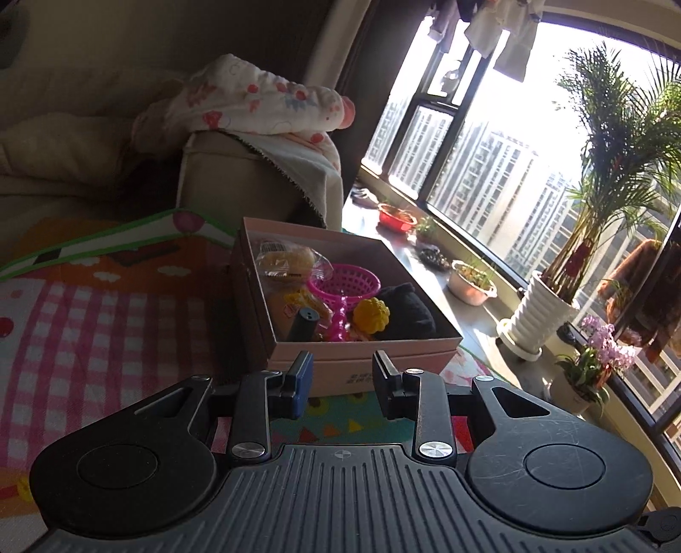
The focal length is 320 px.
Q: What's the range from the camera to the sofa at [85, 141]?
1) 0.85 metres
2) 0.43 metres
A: 2)
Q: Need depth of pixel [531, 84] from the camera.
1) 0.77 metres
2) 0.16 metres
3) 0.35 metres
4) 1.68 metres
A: 4)
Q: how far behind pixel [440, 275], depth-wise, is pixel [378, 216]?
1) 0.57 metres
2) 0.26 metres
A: 1)
